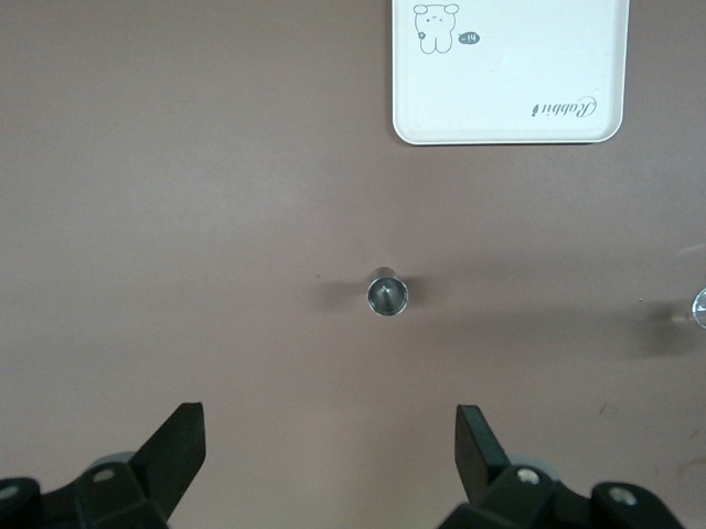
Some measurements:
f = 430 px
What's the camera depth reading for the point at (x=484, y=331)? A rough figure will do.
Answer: 616 mm
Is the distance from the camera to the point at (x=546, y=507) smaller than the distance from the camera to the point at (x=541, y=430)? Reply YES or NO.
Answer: YES
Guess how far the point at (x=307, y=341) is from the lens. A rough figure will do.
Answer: 621 mm
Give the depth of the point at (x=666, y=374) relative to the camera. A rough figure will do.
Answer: 620 mm
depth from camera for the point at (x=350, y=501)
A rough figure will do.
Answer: 650 mm
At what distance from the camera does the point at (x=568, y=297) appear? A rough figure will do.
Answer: 609 mm
